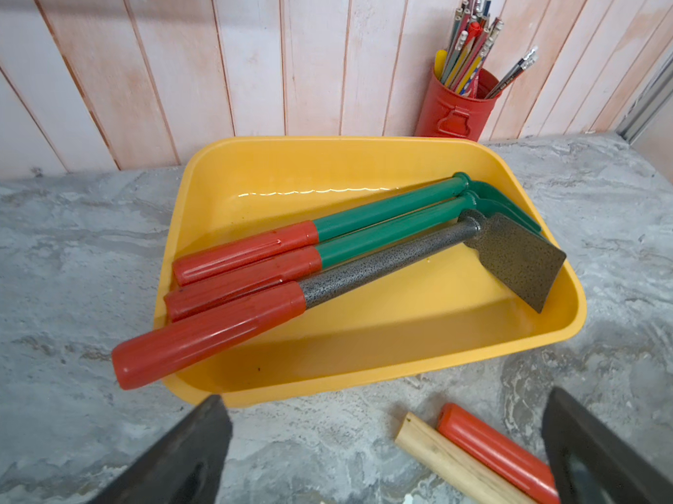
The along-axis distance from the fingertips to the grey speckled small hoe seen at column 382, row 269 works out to 7.2 inches.
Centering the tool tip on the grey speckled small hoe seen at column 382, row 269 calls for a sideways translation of 0.1 inches left.
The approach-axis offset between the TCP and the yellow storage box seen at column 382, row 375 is 3.6 inches.
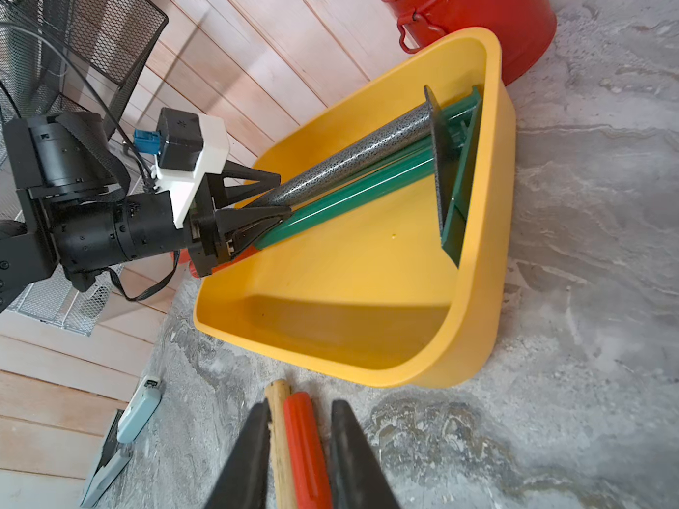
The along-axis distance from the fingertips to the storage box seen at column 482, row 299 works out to 3.0 inches.
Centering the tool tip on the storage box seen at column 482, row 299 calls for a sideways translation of 3.6 inches right.
